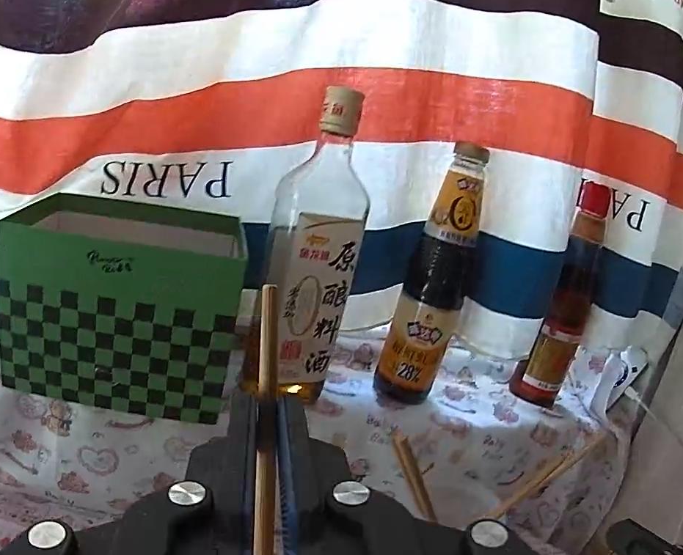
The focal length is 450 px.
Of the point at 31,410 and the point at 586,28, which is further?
the point at 586,28

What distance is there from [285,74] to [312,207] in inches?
4.83

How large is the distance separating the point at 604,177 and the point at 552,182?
0.160 meters

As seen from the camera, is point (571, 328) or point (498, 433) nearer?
point (498, 433)

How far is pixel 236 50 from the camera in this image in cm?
34.3

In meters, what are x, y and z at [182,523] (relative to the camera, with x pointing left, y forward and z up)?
(0.025, 0.063, -0.041)

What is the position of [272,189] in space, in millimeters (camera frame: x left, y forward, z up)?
(56, 368, 74)

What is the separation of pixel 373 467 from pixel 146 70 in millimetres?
388

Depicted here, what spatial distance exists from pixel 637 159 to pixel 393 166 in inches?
11.43

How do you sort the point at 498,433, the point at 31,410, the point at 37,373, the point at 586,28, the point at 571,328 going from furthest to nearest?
the point at 571,328 → the point at 498,433 → the point at 586,28 → the point at 31,410 → the point at 37,373

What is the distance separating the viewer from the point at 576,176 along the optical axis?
362 mm

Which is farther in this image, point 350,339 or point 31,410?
point 350,339

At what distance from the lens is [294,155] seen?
36.0 cm

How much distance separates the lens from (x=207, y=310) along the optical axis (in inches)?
11.14

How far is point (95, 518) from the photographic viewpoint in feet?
1.077

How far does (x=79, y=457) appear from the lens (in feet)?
1.016

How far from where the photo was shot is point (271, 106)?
1.158 ft

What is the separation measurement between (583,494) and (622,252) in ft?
1.082

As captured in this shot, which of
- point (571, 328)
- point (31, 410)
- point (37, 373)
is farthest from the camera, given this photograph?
point (571, 328)

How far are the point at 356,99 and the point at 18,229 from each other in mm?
254

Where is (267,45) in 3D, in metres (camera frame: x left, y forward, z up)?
(0.056, 0.346, 0.199)

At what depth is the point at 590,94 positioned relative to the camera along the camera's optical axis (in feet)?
1.111

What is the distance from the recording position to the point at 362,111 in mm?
358
